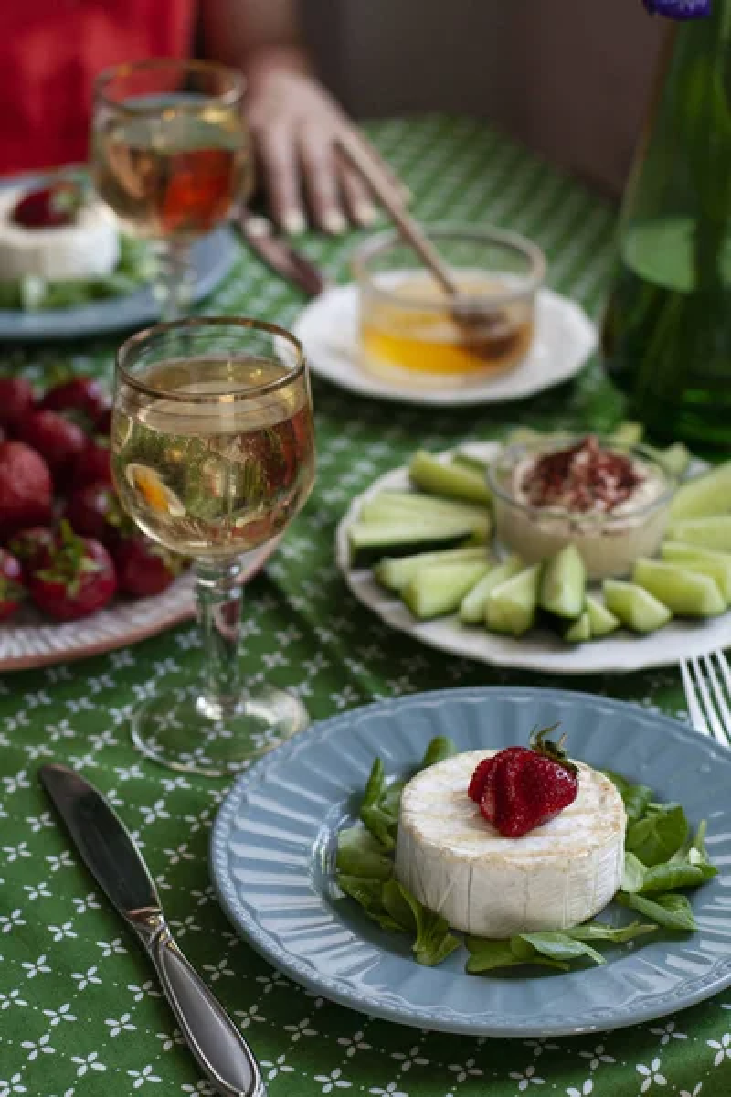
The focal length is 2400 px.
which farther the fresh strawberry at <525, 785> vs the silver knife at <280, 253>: the silver knife
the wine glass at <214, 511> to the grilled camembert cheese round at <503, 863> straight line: 16 centimeters
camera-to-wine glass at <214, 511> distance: 83 centimeters
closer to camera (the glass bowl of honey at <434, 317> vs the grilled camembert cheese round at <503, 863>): the grilled camembert cheese round
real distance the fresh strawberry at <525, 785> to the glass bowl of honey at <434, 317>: 43 centimeters
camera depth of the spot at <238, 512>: 83 centimeters
